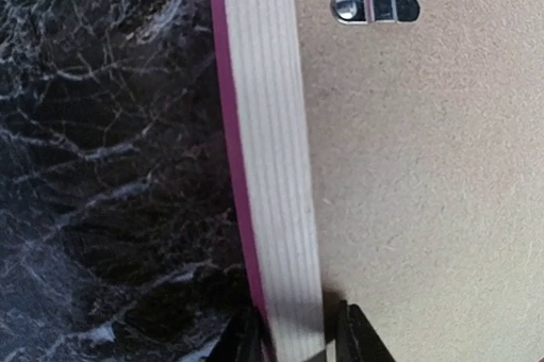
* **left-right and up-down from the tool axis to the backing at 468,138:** 5.6 cm to the right, 3.9 cm up
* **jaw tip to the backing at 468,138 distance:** 7.8 cm
